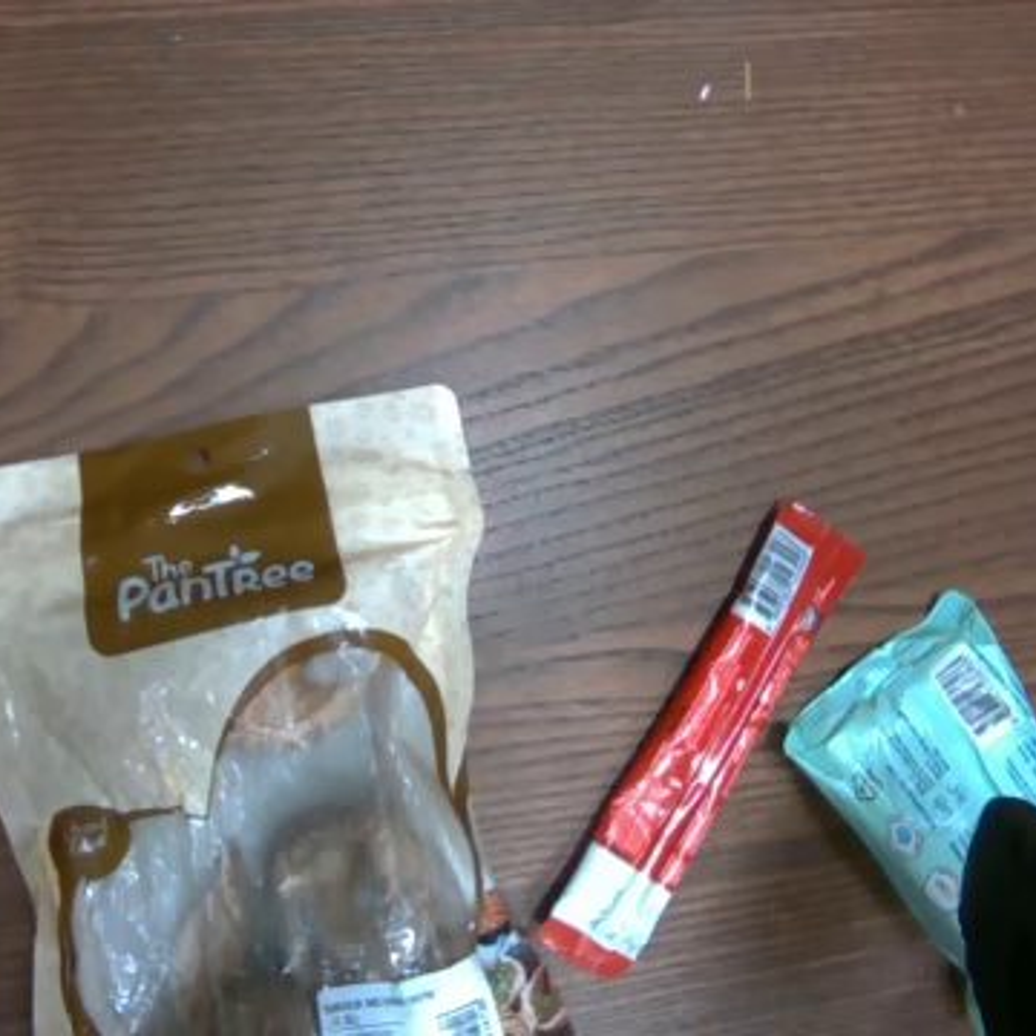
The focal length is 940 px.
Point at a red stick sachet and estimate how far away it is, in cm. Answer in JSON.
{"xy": [671, 789], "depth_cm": 28.7}
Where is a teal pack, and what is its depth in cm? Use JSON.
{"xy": [916, 743], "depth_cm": 28.9}
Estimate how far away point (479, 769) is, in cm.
28.8
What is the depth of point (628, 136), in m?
0.312
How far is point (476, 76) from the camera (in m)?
0.305
